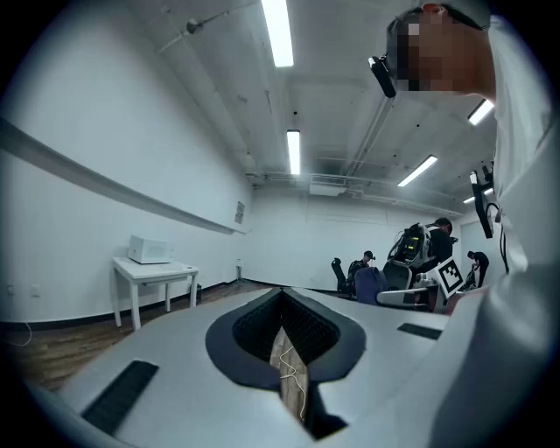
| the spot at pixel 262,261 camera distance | 385.0 cm |
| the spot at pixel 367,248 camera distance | 353.5 cm |
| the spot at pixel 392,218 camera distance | 360.2 cm |
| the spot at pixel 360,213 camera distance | 379.2 cm |
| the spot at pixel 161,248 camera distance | 115.2 cm |
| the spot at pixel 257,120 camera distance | 209.2 cm |
